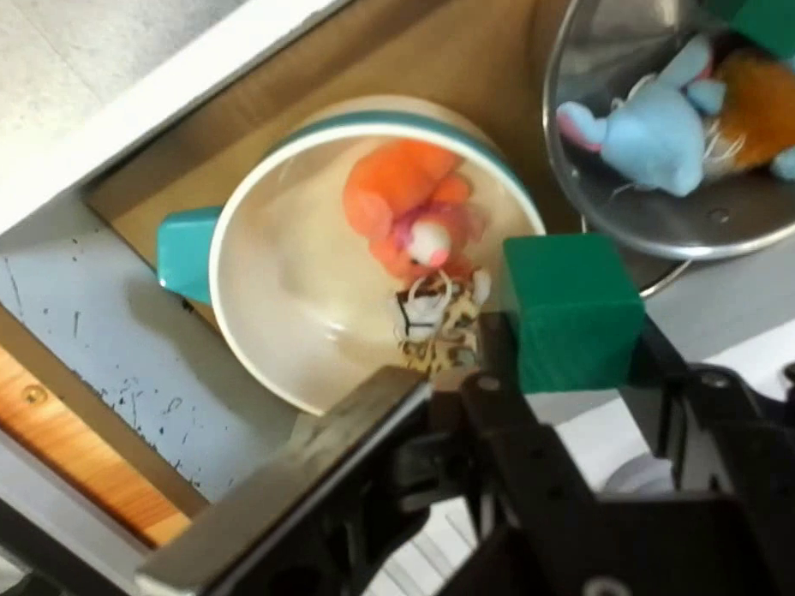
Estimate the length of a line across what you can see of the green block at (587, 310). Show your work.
Physical size ≈ 3.0 cm
Endpoints: (518, 319), (645, 304)
Apparent size = √((645 - 518)² + (319 - 304)²) = 128 px
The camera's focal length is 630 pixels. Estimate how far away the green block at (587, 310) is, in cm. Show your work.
Depth = focal length · physical size / apparent size = 630 · 3.0 / 128 = 14.8 cm
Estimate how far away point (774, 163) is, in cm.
24.1
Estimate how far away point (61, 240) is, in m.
0.247
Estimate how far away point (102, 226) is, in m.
0.272
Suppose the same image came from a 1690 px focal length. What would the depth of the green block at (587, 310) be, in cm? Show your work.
Depth = focal length · physical size / apparent size = 1690 · 3.0 / 128 = 39.6 cm
